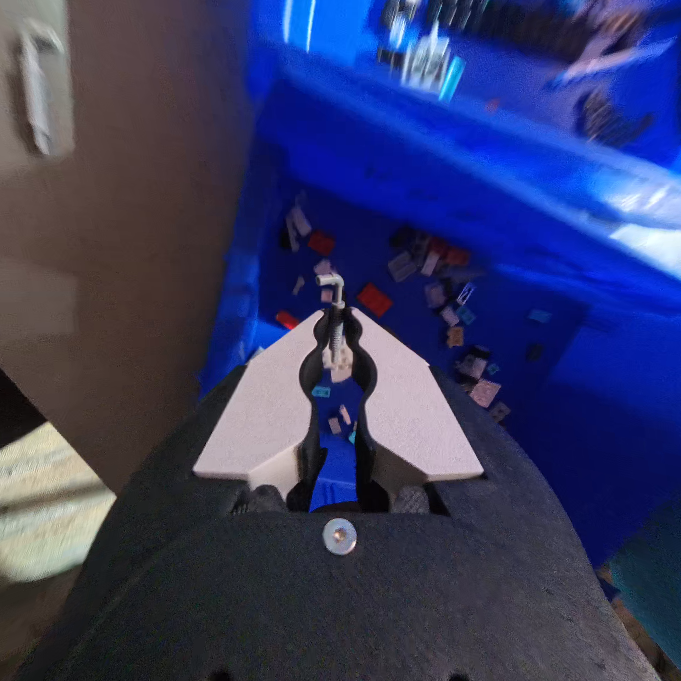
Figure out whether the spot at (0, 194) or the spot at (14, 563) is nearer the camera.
spot at (0, 194)
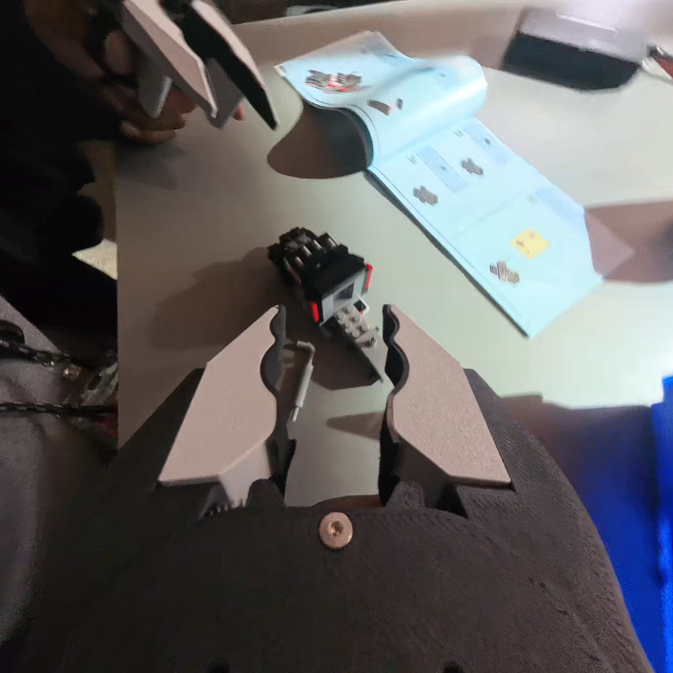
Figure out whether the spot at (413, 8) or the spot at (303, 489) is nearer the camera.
spot at (303, 489)
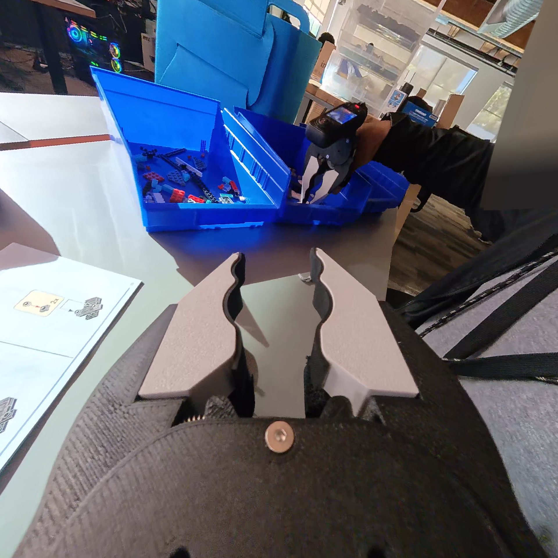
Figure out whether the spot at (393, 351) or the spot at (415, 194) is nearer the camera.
spot at (393, 351)
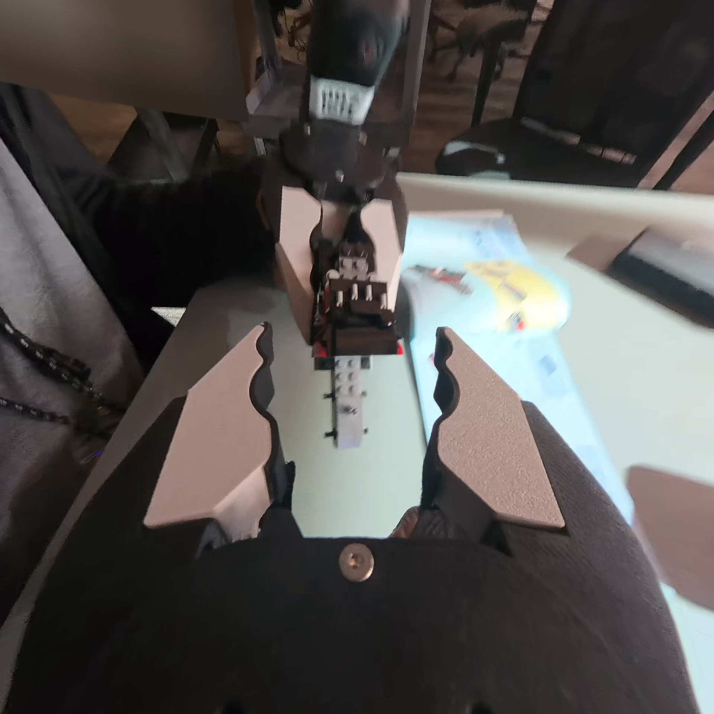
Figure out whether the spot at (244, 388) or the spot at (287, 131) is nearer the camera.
spot at (244, 388)
